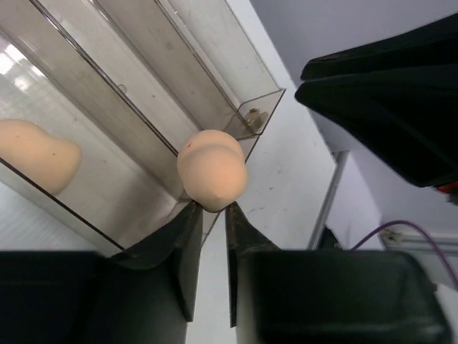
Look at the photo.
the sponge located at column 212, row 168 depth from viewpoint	13.3 centimetres
